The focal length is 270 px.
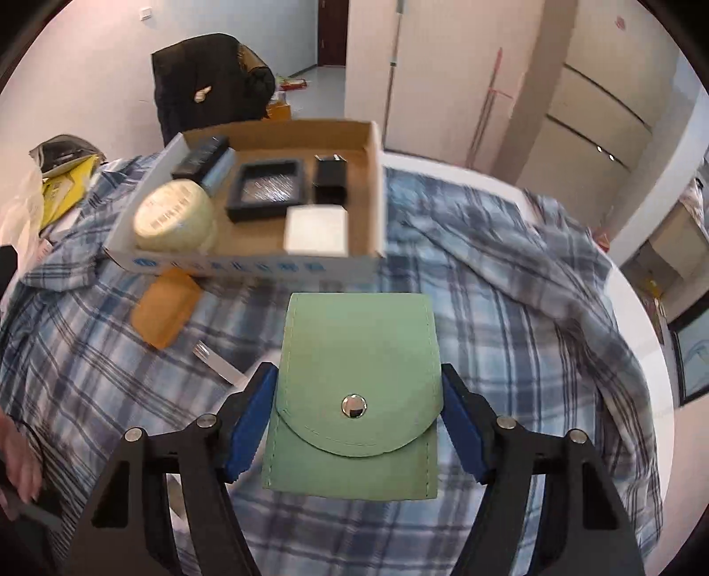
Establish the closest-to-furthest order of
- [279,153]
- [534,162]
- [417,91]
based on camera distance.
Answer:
[279,153] < [534,162] < [417,91]

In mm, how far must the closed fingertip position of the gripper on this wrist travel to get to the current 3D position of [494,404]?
109

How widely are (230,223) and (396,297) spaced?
0.574 feet

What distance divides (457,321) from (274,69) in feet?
11.056

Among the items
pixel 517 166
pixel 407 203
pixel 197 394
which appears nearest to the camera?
pixel 197 394

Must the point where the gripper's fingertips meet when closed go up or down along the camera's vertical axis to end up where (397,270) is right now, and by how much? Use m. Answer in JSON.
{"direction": "up", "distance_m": 0.056}

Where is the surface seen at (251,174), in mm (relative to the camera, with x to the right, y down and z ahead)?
(-103, -123, 242)

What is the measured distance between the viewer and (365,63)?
3.452 ft

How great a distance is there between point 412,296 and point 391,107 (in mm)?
1542

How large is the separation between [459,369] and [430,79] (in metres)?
1.487

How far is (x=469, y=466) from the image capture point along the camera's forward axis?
6.8 cm

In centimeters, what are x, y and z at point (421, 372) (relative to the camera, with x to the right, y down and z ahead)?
(2.9, 3.2, 10.9)

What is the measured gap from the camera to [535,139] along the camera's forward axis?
77.2 centimetres

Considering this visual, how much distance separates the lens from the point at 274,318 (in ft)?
0.611

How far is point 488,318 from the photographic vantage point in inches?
7.65

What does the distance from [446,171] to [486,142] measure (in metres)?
1.350

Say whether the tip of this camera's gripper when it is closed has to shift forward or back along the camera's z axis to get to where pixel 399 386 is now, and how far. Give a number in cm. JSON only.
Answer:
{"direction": "back", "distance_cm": 2.3}

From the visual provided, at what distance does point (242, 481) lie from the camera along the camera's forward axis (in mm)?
126

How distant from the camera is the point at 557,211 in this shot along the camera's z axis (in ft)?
0.821

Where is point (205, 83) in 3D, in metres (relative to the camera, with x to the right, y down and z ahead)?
(-0.695, -0.998, 0.846)

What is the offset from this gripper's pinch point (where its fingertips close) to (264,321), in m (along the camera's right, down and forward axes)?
(-0.063, -0.018, 0.055)

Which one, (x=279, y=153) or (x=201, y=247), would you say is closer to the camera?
(x=201, y=247)

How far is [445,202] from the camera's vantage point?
252 millimetres

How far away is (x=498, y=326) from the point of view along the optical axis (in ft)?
0.627

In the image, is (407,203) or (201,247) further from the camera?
(407,203)

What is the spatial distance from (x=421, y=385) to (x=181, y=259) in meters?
0.179
